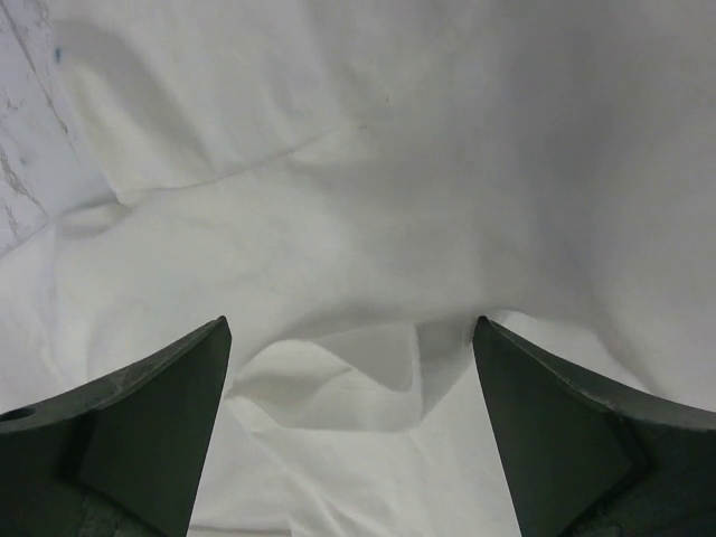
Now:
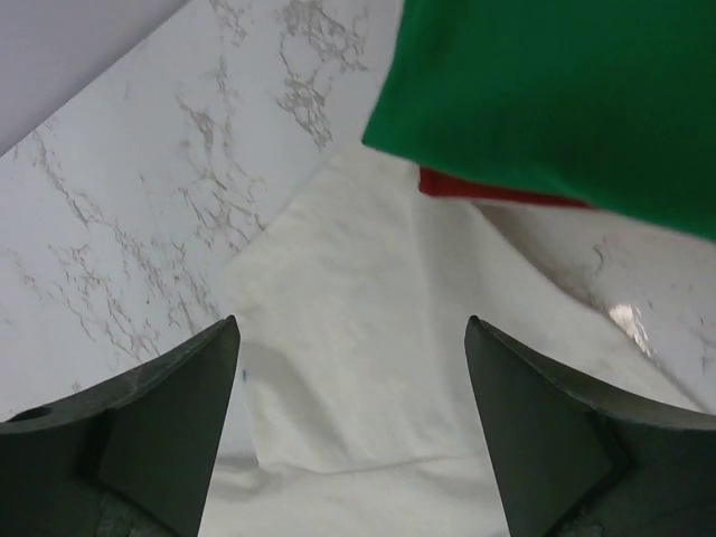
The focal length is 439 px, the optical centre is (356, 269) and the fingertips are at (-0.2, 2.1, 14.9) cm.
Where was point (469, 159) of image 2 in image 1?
out of view
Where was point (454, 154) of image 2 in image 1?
out of view
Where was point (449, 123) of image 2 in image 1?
out of view
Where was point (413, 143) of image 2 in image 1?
out of view
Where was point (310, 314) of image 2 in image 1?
out of view
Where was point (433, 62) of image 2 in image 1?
out of view
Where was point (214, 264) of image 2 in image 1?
out of view
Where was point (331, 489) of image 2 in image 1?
[190, 207]
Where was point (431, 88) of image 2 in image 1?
out of view
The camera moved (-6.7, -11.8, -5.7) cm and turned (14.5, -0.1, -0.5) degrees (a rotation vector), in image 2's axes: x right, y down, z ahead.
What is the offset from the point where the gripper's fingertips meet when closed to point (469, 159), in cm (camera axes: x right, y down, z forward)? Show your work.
Match in image 1: out of view, so can't triangulate
Depth by eye ~ 12.9 cm
Right of the camera = (x - centre x) * depth / focal length = (469 - 356) * 12.9 / 439 = 3.3 cm
Down from the camera = (y - centre y) * depth / focal length = (159 - 269) * 12.9 / 439 = -3.2 cm
Offset = (right, down, depth) - fingertips = (3.3, -3.2, 12.9) - (-0.2, 2.1, 14.9) = (3.5, -5.3, -2.0) cm
Would closing now pinch that exact spot? no
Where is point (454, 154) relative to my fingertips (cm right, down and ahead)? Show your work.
Match in image 1: out of view, so can't triangulate
Depth by eye ~ 13.2 cm
Right of the camera = (x - centre x) * depth / focal length = (454 - 356) * 13.2 / 439 = 2.9 cm
Down from the camera = (y - centre y) * depth / focal length = (154 - 269) * 13.2 / 439 = -3.5 cm
Offset = (right, down, depth) - fingertips = (2.9, -3.5, 13.2) - (-0.2, 2.1, 14.9) = (3.1, -5.6, -1.7) cm
Would closing now pinch that exact spot? no
